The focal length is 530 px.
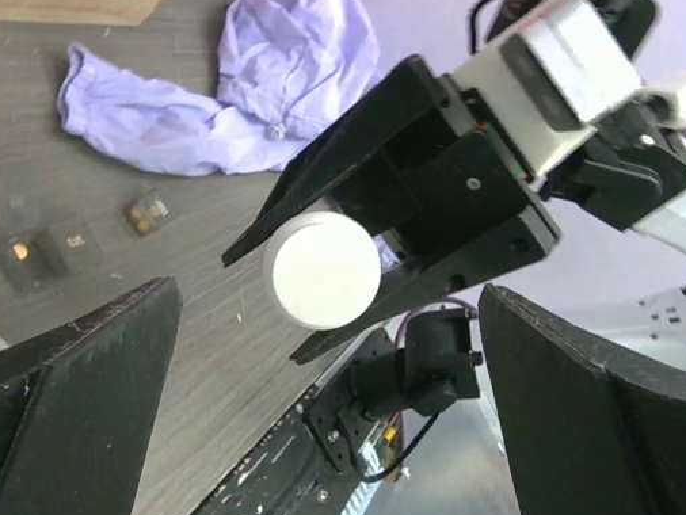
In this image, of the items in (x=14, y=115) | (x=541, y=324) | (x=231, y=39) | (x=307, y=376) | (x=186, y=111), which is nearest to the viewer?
(x=541, y=324)

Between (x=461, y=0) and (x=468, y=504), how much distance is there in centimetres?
66.2

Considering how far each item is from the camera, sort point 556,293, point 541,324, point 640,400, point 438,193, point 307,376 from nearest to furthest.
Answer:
1. point 640,400
2. point 541,324
3. point 438,193
4. point 307,376
5. point 556,293

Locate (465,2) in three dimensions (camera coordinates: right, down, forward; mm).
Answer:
(166, -346, 703)

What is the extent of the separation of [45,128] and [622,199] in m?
0.40

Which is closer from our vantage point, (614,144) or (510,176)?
(510,176)

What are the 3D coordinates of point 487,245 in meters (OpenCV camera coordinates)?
(0.061, -0.005, 0.225)

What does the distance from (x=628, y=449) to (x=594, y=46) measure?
15.8 centimetres

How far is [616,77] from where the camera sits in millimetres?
188

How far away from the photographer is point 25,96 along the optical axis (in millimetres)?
393

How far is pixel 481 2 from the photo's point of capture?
0.30 meters

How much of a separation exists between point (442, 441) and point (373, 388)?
0.660 feet

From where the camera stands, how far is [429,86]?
0.21 m

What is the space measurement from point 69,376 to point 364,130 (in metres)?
0.16

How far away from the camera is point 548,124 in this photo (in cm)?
21.2

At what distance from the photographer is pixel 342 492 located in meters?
0.51

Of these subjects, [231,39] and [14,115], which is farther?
[231,39]

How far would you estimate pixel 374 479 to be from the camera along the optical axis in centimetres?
53.2

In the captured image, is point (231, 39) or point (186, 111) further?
point (231, 39)

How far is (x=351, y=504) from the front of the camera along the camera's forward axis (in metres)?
0.51

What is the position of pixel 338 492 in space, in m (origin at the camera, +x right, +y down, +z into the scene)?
(-0.004, 0.219, 0.505)

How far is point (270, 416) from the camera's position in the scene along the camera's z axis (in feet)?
1.56

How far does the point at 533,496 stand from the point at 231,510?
0.35m
